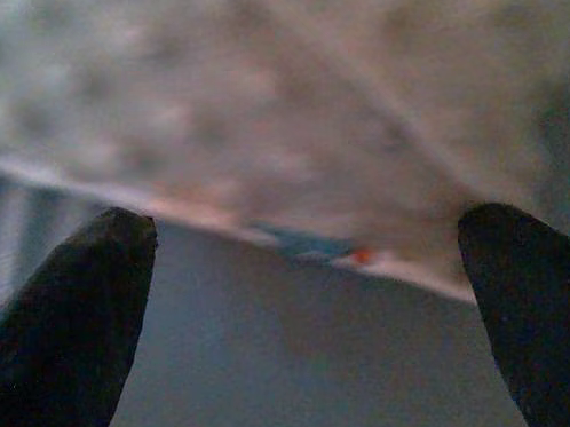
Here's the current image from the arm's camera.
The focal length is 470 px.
Looking through the camera, pixel (242, 279) is about 5 inches away.
Pixel (124, 333) sits 3 inches from the camera.
The camera sees pixel (115, 215) at a depth of 4 inches.
The image puts pixel (73, 238) at a depth of 3 inches.
Straight-line distance, pixel (565, 281) to pixel (78, 314): 3 inches.
Pixel (421, 247) has a depth from the camera of 4 inches.
